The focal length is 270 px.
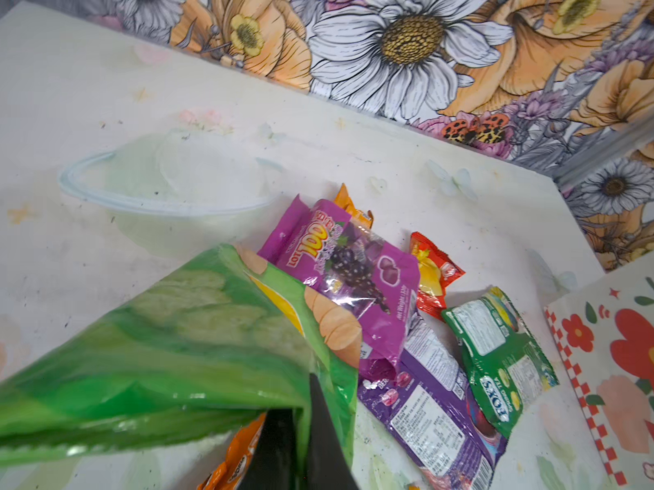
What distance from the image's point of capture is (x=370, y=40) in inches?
19.02

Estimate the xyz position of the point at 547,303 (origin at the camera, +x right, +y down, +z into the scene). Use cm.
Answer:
(36.2, 9.0, 50.1)

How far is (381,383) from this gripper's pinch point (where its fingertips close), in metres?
0.229

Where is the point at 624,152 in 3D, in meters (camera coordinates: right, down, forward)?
(0.673, -0.198, 0.696)

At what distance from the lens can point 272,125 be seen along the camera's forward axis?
44.2 centimetres

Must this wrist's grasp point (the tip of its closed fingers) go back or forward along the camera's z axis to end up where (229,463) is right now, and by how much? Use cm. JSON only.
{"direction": "forward", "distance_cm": 12.4}

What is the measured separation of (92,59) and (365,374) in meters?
0.551

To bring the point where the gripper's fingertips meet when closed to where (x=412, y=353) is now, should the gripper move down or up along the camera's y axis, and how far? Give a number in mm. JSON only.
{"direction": "down", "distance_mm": 66}

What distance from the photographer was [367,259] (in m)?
0.310

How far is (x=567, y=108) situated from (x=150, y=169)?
2.648 ft

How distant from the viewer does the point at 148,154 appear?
0.330m

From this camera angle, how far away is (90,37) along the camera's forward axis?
0.387m

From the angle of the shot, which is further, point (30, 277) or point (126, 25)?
point (126, 25)

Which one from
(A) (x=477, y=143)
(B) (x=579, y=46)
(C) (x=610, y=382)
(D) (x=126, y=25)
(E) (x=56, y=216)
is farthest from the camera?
(A) (x=477, y=143)

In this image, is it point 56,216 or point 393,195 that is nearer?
point 56,216

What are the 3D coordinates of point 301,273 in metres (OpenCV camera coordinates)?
(-0.025, 0.025, 0.259)

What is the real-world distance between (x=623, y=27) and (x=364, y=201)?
1.703 ft

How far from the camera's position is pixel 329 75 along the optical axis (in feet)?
1.731

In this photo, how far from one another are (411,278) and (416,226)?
0.544 ft

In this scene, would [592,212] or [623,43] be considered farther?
[592,212]

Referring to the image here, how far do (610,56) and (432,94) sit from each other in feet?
0.985

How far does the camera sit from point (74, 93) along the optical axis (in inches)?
13.01

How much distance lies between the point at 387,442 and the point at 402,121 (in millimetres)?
568

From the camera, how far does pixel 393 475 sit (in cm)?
28.0

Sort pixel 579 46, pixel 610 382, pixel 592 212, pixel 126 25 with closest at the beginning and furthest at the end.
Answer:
pixel 610 382 → pixel 126 25 → pixel 579 46 → pixel 592 212

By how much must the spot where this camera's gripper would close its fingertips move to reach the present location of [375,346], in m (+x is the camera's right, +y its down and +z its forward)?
(0.052, 0.039, 0.164)

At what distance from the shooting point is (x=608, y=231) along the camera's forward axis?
27.91 inches
